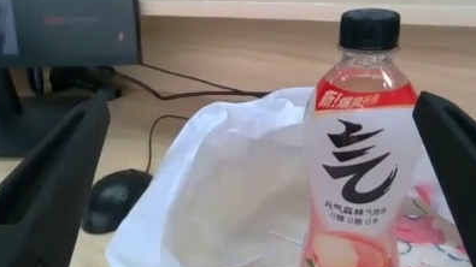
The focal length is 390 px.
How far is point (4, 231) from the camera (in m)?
0.073
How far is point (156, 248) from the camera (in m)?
0.222
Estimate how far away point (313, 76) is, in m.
0.555
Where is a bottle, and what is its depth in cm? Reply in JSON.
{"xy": [358, 206], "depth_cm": 21.8}
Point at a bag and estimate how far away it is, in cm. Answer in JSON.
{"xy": [212, 220], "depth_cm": 33.3}
